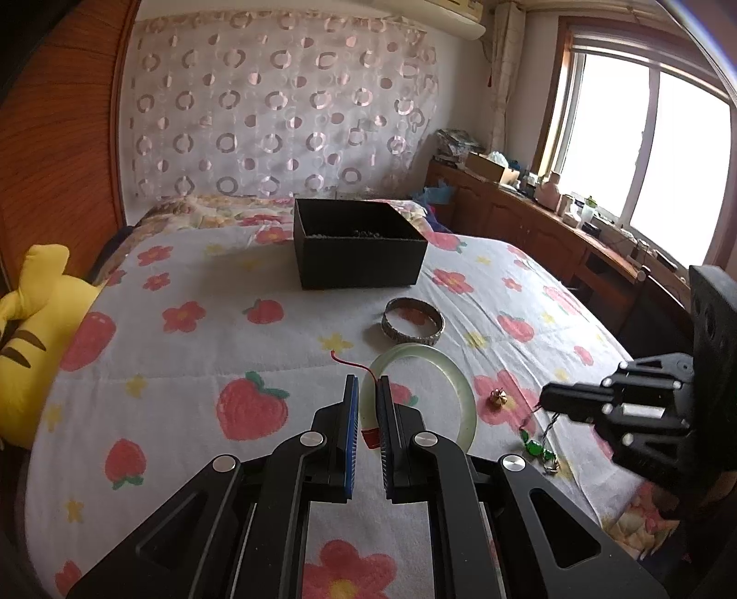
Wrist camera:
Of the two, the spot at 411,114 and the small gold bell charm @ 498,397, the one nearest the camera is the small gold bell charm @ 498,397.
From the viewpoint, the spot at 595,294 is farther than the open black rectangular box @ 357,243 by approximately 2.6 ft.
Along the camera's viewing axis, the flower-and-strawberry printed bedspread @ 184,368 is 0.6 ft out.
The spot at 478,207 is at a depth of 5.6 ft.
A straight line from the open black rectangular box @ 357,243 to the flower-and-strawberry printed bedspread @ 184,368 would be 0.6 ft long.
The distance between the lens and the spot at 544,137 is 4.7 ft.
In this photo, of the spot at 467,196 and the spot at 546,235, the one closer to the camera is the spot at 546,235.
